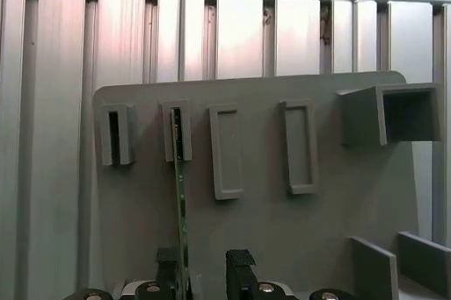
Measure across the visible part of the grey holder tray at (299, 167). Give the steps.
Physical size ≈ 20.6 cm
Edges: (100, 214), (415, 196)
Size in pixels = √((415 - 100)² + (214 - 196)²) = 316 px
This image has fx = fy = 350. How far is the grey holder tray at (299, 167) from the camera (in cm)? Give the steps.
Depth = focal length · physical size / size in pixels = 350 · 20.6 / 316 = 22.8 cm
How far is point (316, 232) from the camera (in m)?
0.22
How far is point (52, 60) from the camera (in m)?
0.23
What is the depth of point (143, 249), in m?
0.22
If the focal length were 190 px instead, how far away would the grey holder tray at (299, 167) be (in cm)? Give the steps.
Depth = focal length · physical size / size in pixels = 190 · 20.6 / 316 = 12.4 cm
